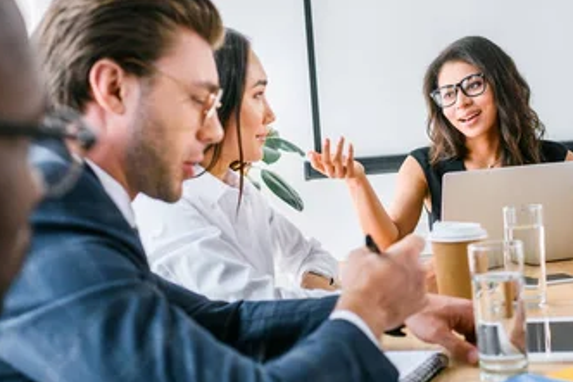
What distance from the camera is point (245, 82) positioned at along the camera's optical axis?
6.78ft

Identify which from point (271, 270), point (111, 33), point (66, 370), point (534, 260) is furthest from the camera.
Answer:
point (271, 270)

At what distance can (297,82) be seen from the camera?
3440 mm

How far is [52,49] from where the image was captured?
1.14m

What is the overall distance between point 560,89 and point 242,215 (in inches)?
71.3

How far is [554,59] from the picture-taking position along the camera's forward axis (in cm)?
331

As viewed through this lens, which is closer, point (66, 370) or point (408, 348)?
point (66, 370)

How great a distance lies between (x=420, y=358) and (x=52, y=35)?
2.24ft

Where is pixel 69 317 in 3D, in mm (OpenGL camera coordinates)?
(-211, -124, -787)

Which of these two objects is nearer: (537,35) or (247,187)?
(247,187)

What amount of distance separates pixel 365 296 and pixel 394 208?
1874 millimetres

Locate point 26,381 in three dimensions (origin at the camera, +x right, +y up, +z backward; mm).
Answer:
(-272, -200, -847)

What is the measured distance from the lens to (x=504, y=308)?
969 millimetres

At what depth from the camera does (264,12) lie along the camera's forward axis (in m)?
3.44

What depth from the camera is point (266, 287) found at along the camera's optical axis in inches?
65.2

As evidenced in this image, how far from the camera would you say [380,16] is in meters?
3.36

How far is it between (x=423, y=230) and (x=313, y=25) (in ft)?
3.31

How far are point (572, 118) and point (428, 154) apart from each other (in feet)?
3.00

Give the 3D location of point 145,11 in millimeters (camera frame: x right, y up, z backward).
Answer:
(-198, 255, -1136)

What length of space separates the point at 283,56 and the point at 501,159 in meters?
1.20

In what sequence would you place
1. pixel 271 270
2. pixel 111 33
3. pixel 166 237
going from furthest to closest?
pixel 271 270 > pixel 166 237 > pixel 111 33

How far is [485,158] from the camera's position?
8.90 feet

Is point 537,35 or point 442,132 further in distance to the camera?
point 537,35
